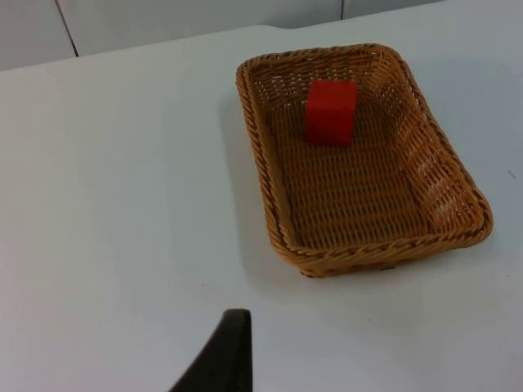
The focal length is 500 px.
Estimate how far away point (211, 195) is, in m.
0.534
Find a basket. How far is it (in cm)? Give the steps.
Position in the image: (389, 199)
Edges: (259, 176), (445, 135)
Span in pixels = √((445 - 259)² + (176 - 135)²) = 190 px
Actual span ≈ 18.8 cm
Depth = focal length × actual span / span in pixels = 500 × 18.8 / 190 = 49.5 cm
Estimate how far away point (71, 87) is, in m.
0.671
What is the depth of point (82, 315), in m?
0.448
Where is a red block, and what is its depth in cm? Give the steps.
Position in the image: (331, 102)
Edges: (327, 143), (332, 80)
Span in pixels = √((332 - 327)² + (143 - 80)²) = 63 px
Actual span ≈ 6.7 cm
Depth = focal length × actual span / span in pixels = 500 × 6.7 / 63 = 53.2 cm
